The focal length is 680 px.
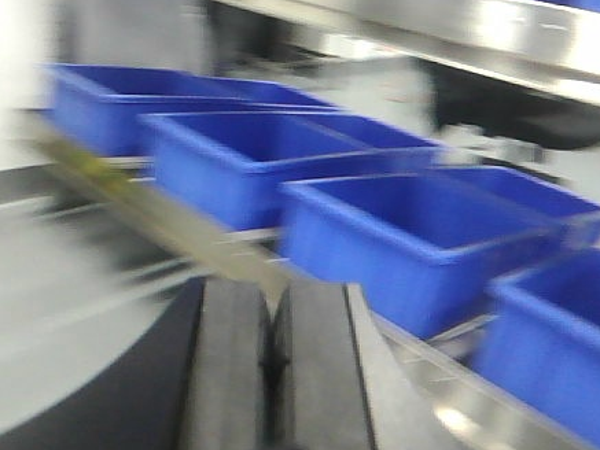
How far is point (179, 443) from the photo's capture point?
0.262 feet

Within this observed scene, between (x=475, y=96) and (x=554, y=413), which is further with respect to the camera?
(x=475, y=96)

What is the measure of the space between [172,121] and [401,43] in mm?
675

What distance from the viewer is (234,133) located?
1698 mm

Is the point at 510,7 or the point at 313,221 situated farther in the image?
the point at 313,221

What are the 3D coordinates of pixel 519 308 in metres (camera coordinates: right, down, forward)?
(0.331, 0.125, 1.064)

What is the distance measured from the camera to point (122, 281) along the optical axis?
181.6 cm

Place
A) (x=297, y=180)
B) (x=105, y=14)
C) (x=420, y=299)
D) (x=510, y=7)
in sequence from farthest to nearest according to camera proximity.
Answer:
(x=105, y=14) > (x=297, y=180) > (x=420, y=299) > (x=510, y=7)

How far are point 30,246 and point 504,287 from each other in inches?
53.78

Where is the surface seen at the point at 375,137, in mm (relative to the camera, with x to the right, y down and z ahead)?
(227, -263, 2042)

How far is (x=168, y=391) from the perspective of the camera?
85 millimetres

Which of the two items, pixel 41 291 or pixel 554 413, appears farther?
pixel 41 291

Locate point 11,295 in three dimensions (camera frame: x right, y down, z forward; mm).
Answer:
(-731, 180, 1699)

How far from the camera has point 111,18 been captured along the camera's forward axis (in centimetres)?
195.7

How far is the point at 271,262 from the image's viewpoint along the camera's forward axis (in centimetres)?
132.6

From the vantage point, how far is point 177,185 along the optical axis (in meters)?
1.491

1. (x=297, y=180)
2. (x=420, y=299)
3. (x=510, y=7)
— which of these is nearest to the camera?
(x=510, y=7)

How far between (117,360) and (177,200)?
4.588ft

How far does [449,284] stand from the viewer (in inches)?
47.00

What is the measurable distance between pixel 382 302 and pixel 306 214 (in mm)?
216

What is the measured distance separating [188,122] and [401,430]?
154.8cm

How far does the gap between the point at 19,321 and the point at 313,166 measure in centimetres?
80.1

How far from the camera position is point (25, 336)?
1.571 meters
